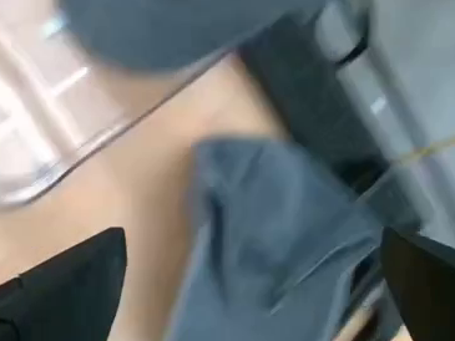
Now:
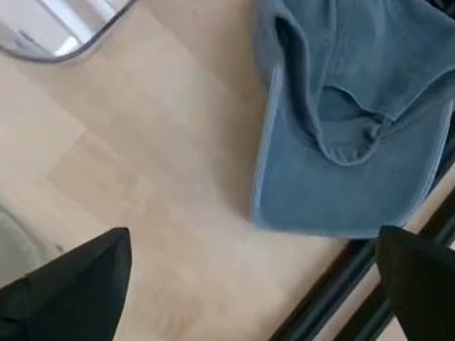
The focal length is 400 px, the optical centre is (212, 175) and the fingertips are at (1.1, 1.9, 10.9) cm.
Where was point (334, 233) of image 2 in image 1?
out of view
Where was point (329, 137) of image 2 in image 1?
[242, 289]
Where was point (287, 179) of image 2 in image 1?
[198, 326]
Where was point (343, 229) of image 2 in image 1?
out of view
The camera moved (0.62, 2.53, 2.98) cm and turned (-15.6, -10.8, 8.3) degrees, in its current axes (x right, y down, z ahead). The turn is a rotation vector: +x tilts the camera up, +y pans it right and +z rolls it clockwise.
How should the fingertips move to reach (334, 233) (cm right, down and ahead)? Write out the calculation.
Match in image 1: out of view, so can't triangulate
Depth ≈ 33.2 cm
Right of the camera = (x - centre x) · depth / focal length = (334 - 212) · 33.2 / 400 = 10.1 cm
Down from the camera = (y - centre y) · depth / focal length = (233 - 175) · 33.2 / 400 = 4.8 cm
Offset = (right, down, depth) - fingertips = (10.1, 4.8, 33.2) - (1.1, 1.9, 10.9) = (9.0, 2.9, 22.3) cm
If I closed now, would that point be between the fingertips? no
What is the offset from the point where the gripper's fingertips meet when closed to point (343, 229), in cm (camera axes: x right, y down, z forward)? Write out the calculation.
Match in image 1: out of view, so can't triangulate
Depth ≈ 33.0 cm
Right of the camera = (x - centre x) · depth / focal length = (343 - 212) · 33.0 / 400 = 10.8 cm
Down from the camera = (y - centre y) · depth / focal length = (229 - 175) · 33.0 / 400 = 4.5 cm
Offset = (right, down, depth) - fingertips = (10.8, 4.5, 33.0) - (1.1, 1.9, 10.9) = (9.7, 2.6, 22.1) cm
If I closed now, would that point be between the fingertips? no
